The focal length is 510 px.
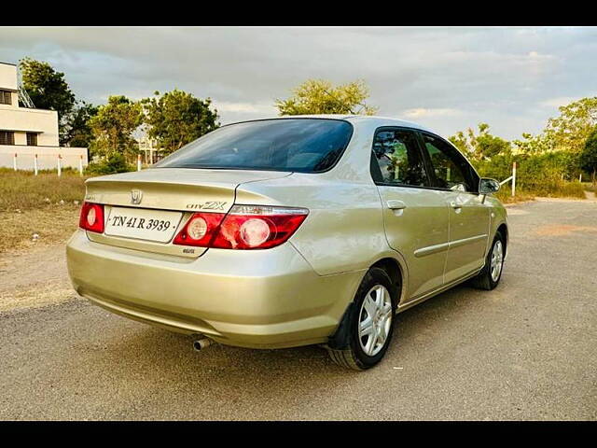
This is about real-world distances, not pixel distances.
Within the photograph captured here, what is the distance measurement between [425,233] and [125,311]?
2.18 m

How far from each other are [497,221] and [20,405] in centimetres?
458

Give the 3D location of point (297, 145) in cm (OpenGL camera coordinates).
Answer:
(-1, 52, -332)

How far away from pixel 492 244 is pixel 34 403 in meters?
4.36

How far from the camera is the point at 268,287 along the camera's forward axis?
8.18 feet

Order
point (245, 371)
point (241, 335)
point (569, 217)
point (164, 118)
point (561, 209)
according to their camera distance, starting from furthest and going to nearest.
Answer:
point (164, 118) > point (561, 209) > point (569, 217) > point (245, 371) > point (241, 335)

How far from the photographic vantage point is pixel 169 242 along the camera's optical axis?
2719 mm

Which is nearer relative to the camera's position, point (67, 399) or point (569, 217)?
point (67, 399)

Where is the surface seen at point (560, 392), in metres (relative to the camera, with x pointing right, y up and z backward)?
(1.53, -0.99, -2.97)

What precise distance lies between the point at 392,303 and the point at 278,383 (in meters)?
0.95

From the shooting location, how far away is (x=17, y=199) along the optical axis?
11055 mm

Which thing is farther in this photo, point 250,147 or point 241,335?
point 250,147

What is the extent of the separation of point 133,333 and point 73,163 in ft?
132

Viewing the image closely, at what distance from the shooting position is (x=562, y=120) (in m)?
48.9

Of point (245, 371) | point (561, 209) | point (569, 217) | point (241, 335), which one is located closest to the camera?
point (241, 335)

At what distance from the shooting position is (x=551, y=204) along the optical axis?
16938mm

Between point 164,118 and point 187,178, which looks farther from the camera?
point 164,118

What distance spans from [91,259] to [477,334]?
9.53 ft

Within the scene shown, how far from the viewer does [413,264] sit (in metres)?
3.65

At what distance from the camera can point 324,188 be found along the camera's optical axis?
9.50ft

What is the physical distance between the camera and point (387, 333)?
3445 millimetres

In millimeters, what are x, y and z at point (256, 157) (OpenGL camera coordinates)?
(-266, 427, -3250)

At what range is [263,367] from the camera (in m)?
3.32
